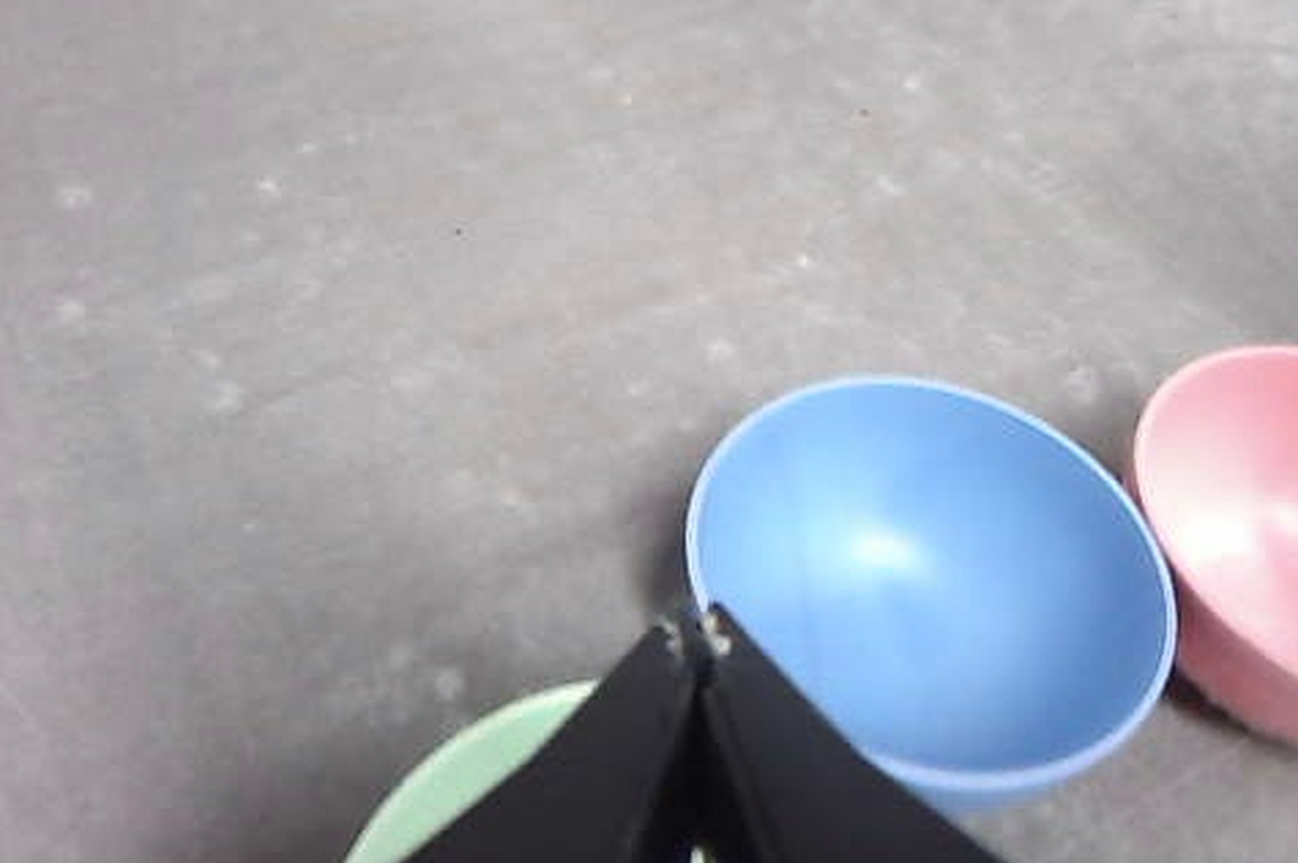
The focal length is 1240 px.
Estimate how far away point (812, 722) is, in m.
0.102
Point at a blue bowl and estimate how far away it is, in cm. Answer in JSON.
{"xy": [927, 555], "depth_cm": 45.1}
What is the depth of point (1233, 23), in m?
0.749
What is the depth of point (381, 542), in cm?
45.4
